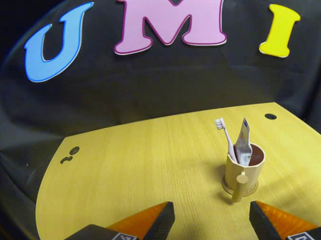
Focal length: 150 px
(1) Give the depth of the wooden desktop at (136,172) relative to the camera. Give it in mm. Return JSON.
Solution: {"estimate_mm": 396}
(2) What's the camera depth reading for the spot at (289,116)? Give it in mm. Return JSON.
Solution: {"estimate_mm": 505}
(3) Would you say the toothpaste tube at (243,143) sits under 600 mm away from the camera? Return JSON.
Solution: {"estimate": true}
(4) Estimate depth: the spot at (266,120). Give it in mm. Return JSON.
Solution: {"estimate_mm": 505}
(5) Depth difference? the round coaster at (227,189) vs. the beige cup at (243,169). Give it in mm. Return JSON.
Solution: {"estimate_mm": 57}
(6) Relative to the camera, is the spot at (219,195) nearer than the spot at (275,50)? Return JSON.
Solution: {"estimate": true}
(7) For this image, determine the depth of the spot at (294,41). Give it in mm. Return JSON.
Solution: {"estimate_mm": 366}
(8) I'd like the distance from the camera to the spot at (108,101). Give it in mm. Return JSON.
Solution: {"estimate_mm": 559}
